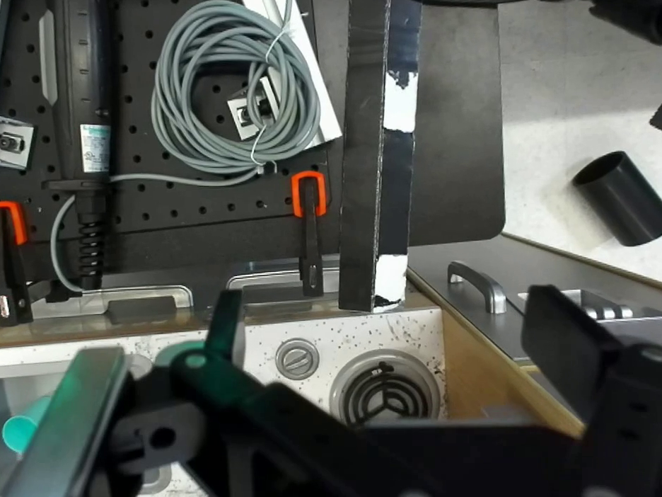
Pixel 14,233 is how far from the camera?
17.1 inches
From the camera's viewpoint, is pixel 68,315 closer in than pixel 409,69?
No
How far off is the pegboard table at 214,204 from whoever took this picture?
17.7 inches
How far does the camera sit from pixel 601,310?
22.7 inches
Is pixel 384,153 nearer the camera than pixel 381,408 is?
Yes
